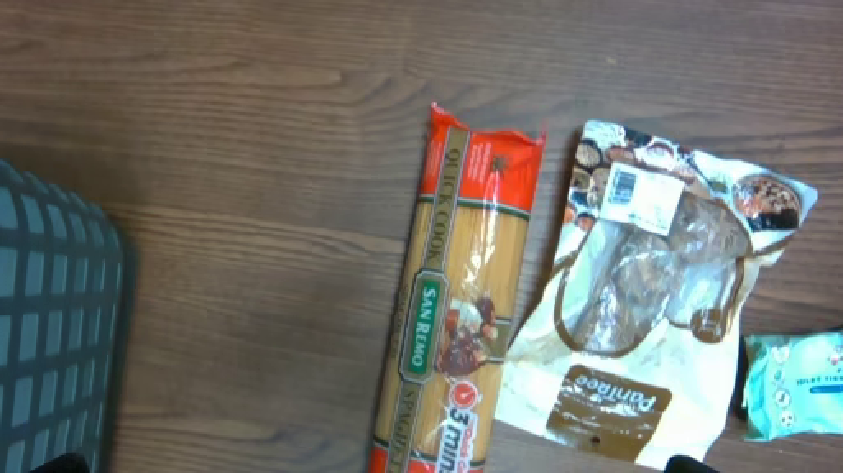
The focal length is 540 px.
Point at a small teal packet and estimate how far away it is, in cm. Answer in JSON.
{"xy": [819, 375], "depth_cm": 35.5}
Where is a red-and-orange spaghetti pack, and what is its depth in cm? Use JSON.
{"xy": [451, 334], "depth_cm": 36.9}
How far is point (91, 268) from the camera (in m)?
0.341
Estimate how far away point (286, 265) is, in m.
0.419
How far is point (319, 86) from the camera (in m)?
0.414
